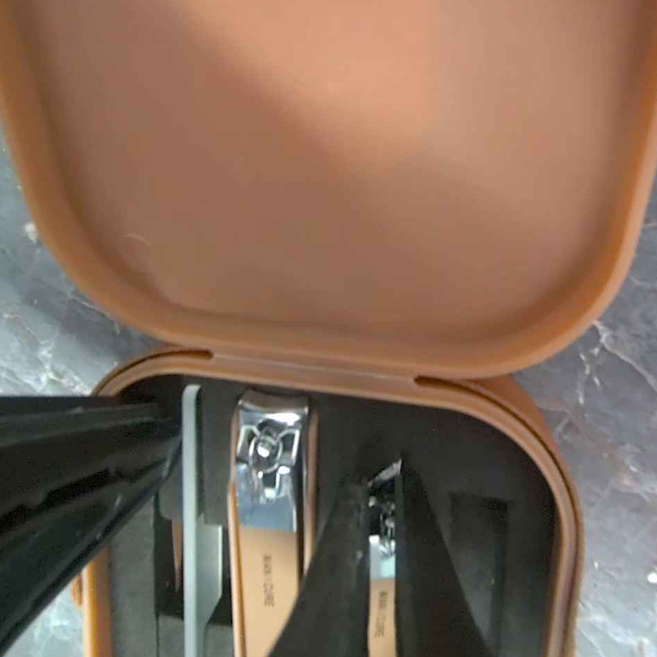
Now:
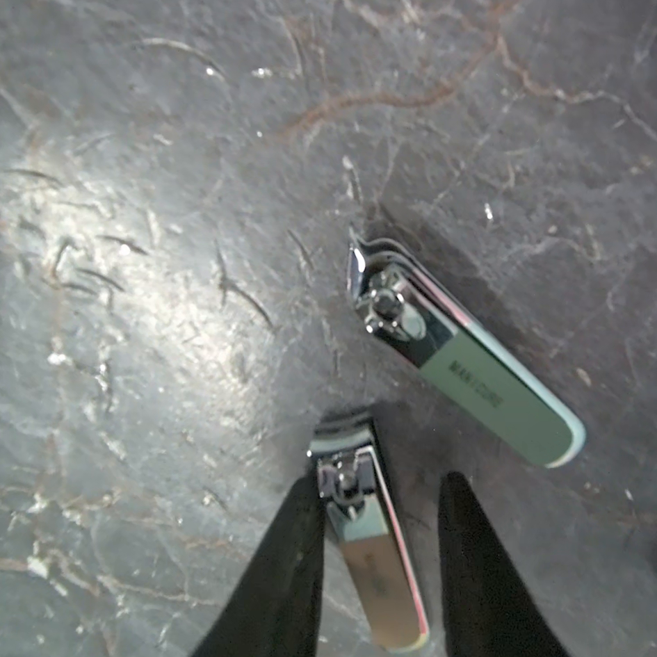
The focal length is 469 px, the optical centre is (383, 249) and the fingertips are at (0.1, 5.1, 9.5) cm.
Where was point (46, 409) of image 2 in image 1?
[640, 621]
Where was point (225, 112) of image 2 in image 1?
out of view
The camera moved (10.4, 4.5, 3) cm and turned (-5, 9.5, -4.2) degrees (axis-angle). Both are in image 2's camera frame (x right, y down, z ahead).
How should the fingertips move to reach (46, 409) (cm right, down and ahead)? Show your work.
Match in image 1: (640, 621)
Lens distortion: small
Corrected for the turn = (640, 621) rotated by (5, -9.5, 4.2) degrees = (512, 550)
Parallax in x = 512 - 46 = 466 px
Pixels from centre = 512 - 383 = 129 px
Depth = (focal length * move right - pixels from centre * move ahead) / parallax = (469 * 10.4 - 129 * 3) / 466 = (4877.6 - 387) / 466 = 4490.6 / 466 = 9.6 cm
Right of the camera ≈ -6.9 cm
Down from the camera ≈ 3.1 cm
Offset = (right, down, depth) - fingertips = (-6.9, 3.1, 9.6) - (0.1, 5.1, 9.5) = (-7.0, -2.0, 0.1) cm
Between the fingers? no
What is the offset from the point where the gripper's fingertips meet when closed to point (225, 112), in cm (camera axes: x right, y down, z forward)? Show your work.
Match in image 1: out of view, so can't triangulate
Depth by eye ≈ 8.4 cm
Right of the camera ≈ -2.8 cm
Down from the camera ≈ -2.3 cm
Offset = (right, down, depth) - fingertips = (-2.8, -2.3, 8.4) - (0.1, 5.1, 9.5) = (-2.9, -7.4, -1.1) cm
Between the fingers? no
